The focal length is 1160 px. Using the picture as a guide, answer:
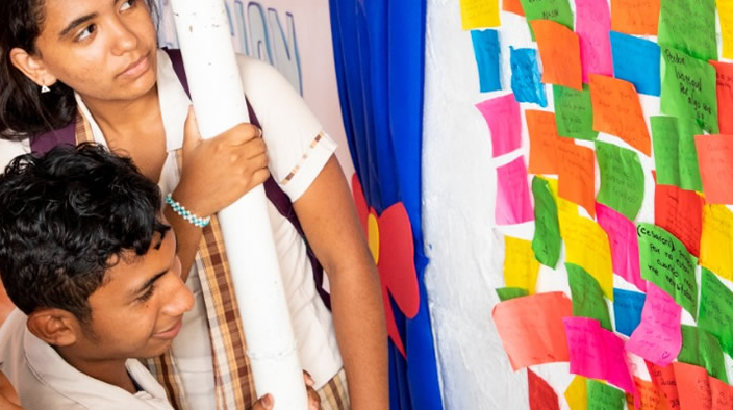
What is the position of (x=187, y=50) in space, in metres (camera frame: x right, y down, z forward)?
(-0.19, -0.17, 1.25)

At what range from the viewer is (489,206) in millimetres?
1716

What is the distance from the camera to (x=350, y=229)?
61.8 inches

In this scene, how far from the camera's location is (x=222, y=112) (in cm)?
131

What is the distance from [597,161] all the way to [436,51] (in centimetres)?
39

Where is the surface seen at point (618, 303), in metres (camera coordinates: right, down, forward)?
(0.32, 0.12, 1.47)

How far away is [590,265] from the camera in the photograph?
1.51m

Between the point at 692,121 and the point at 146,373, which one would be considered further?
the point at 146,373

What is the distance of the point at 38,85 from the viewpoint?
1.59m

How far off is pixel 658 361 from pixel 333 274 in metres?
0.44

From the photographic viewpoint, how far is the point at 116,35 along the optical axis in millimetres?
1436

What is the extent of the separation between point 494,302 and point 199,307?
1.50 feet

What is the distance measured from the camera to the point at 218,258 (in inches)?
62.0

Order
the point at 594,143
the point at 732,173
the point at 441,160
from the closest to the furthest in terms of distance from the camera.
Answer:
the point at 732,173 < the point at 594,143 < the point at 441,160

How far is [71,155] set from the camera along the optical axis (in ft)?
4.60

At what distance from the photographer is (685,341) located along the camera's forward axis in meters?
1.36

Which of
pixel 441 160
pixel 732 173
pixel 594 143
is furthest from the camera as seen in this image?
pixel 441 160

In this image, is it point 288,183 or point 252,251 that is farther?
point 288,183

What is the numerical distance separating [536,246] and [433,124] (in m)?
0.28

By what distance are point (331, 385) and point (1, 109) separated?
2.00 ft

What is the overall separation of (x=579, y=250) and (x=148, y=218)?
560mm

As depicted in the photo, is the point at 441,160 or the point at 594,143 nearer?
the point at 594,143

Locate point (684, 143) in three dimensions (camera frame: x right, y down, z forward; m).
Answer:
(0.35, -0.07, 1.28)
